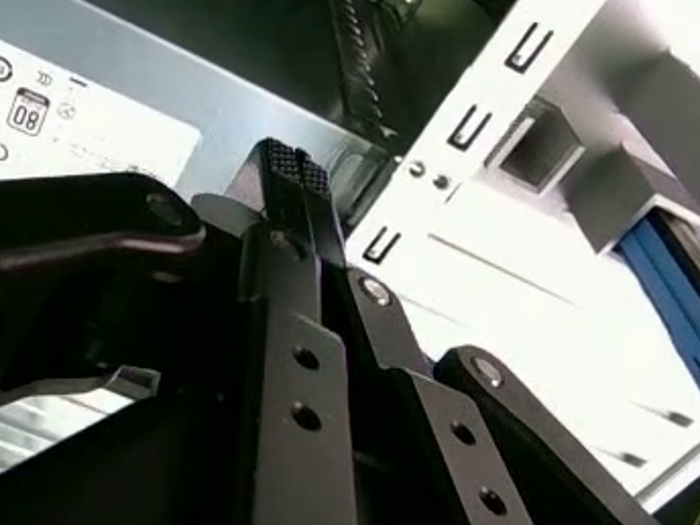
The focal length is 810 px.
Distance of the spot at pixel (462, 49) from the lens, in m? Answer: 0.193 m
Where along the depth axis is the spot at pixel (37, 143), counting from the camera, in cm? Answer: 20.2 cm
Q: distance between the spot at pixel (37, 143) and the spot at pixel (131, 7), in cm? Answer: 4.3 cm
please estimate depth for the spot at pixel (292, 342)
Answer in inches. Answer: 3.8 in
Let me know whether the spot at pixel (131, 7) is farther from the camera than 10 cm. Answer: Yes
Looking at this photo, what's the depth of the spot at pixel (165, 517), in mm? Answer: 73 mm
